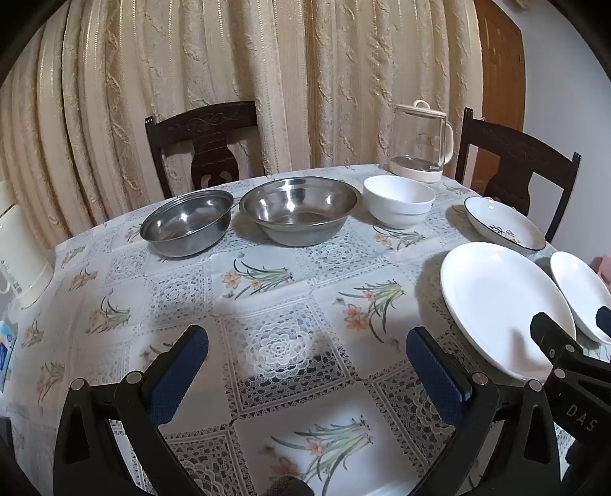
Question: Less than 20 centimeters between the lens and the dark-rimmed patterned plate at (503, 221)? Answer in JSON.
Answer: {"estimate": false}

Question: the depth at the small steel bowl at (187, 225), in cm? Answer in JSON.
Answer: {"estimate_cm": 33.1}

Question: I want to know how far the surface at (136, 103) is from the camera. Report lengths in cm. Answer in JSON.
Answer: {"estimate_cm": 46.7}

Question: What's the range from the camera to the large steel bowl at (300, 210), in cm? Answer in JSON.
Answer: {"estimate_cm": 35.6}

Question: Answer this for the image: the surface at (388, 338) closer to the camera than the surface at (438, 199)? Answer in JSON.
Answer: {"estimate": true}

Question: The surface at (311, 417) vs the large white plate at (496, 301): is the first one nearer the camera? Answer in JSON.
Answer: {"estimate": true}

